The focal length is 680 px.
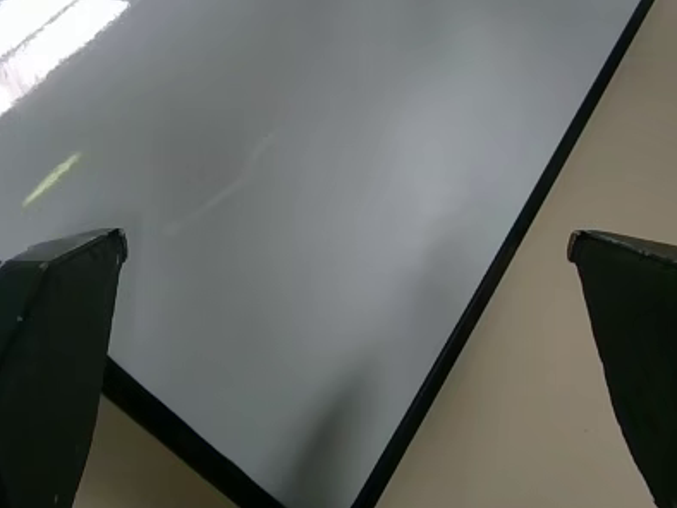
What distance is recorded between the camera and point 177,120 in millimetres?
117

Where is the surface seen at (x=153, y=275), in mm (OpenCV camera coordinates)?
(-31, 4, 112)

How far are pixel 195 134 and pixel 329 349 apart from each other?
47 mm

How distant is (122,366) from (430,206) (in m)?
0.07

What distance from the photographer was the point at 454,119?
0.15 metres

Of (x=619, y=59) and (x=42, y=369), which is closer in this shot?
(x=42, y=369)

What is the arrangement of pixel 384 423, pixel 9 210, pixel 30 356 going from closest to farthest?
pixel 30 356
pixel 9 210
pixel 384 423

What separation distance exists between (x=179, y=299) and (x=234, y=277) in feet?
0.04

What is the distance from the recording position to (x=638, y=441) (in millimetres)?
91

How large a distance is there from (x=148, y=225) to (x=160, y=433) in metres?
0.03

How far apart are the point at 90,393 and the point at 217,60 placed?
6.5cm

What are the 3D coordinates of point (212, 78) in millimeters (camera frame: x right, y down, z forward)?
(-23, -32, 121)

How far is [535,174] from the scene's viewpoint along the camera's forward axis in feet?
0.53

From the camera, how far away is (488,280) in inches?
5.98

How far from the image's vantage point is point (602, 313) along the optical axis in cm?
10.0

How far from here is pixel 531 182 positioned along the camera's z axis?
0.531 feet

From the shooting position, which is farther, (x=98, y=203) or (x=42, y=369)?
(x=98, y=203)

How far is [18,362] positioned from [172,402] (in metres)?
0.05

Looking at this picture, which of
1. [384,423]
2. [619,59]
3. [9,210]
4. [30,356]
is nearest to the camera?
[30,356]

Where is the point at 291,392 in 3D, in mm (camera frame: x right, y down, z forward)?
(-9, 25, 124)

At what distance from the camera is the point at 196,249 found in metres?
0.12

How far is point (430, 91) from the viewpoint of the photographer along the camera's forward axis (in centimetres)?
14.7

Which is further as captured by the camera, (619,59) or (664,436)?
(619,59)
